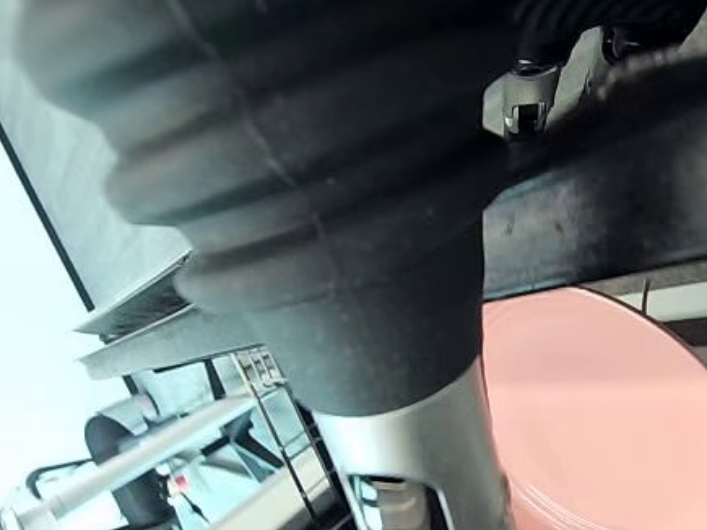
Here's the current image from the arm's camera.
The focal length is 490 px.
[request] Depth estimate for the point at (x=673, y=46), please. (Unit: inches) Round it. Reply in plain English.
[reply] Looking through the camera, the point at (x=673, y=46) is about 4 in away.
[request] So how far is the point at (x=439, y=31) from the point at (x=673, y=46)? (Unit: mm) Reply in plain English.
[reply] The segment joining the point at (x=439, y=31) and the point at (x=673, y=46) has a length of 73 mm.
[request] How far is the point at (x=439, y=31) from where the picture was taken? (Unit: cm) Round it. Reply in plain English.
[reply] Measured from the camera, the point at (x=439, y=31) is 6 cm away.
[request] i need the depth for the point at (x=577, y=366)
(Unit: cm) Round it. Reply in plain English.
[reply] The distance between the lens and the point at (x=577, y=366) is 27 cm.
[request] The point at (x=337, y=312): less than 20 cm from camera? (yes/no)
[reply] yes
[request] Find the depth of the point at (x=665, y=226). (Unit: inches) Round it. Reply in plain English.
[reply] Looking through the camera, the point at (x=665, y=226) is about 3 in away.
